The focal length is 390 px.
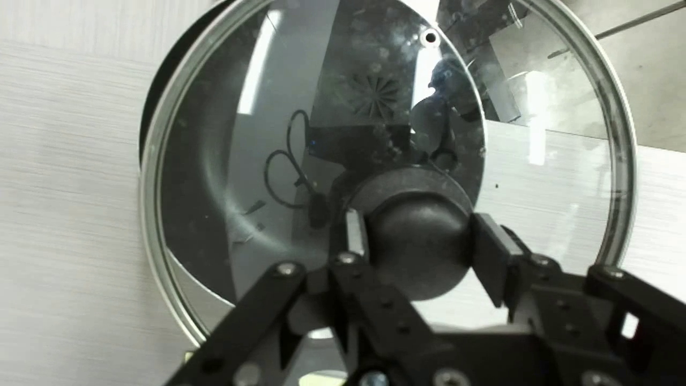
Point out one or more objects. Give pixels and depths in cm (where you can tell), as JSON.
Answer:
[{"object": "knob", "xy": [420, 247], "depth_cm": 15.5}, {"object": "pot", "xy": [152, 104]}]

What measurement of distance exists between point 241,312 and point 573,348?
0.08 metres

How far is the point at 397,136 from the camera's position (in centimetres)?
20.5

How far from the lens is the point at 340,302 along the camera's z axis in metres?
0.11

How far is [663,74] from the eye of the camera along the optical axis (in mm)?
1243

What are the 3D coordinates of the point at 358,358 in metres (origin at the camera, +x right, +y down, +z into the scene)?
(0.004, 0.043, 0.104)

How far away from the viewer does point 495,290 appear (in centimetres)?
14.2

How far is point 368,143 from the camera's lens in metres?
0.20

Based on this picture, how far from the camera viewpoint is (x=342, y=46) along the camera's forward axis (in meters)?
0.20

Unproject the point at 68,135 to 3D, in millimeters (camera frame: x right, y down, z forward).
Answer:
(-270, -58, 384)

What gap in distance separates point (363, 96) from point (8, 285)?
0.44 metres

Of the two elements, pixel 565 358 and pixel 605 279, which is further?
pixel 605 279

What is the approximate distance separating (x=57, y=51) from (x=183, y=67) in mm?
274

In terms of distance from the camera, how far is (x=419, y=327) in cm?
8.9

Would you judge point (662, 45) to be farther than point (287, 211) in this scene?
Yes

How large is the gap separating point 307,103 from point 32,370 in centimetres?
45.5

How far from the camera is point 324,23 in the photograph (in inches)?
7.64

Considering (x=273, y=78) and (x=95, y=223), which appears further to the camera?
(x=95, y=223)
